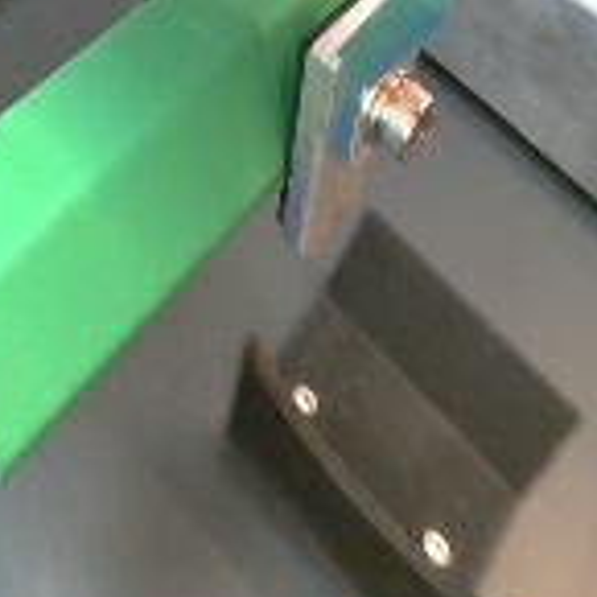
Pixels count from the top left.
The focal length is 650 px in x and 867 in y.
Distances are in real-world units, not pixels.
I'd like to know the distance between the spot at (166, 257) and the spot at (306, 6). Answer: about 5.1 cm
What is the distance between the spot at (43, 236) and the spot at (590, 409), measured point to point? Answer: about 32.5 cm
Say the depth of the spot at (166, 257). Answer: about 12.1 cm
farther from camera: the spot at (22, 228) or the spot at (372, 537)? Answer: the spot at (372, 537)
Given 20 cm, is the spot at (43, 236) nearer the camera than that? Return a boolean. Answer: true
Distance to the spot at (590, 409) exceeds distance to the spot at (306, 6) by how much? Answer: about 22.2 cm
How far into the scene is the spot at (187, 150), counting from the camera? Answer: about 11.8 cm
